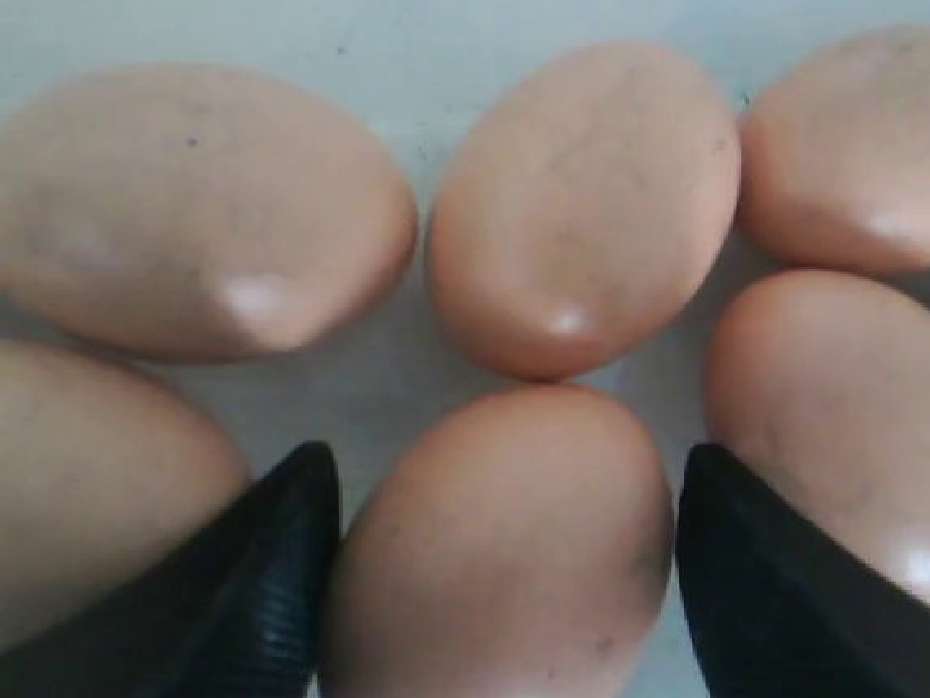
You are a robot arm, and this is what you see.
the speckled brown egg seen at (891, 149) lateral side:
Right.
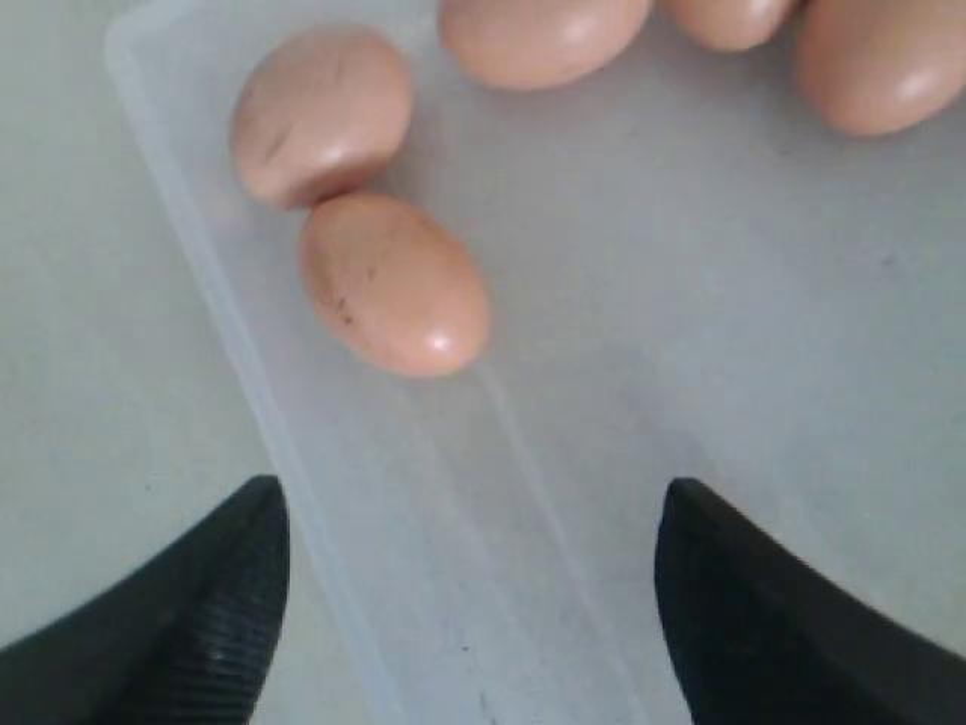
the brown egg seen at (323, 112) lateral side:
Left.
